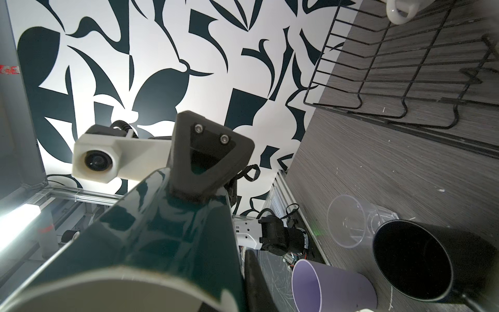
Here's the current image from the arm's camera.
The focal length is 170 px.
**Operator question: how far should I jog the arm left/right and up/down to center on the black mug at column 435, row 262?**
right by 0.267 metres; down by 0.143 metres

**Please give the horizontal and the vertical move that line up the jaws with the dish rack at column 439, row 85.**
right by 0.312 metres; up by 0.060 metres

**Does the TCP fall short of the dish rack at column 439, row 85 after 0.1 metres along its heading? Return a boolean.**
true

**Along the approach axis only, how far from the fingertips to the black mug at column 435, row 262?**
0.097 metres

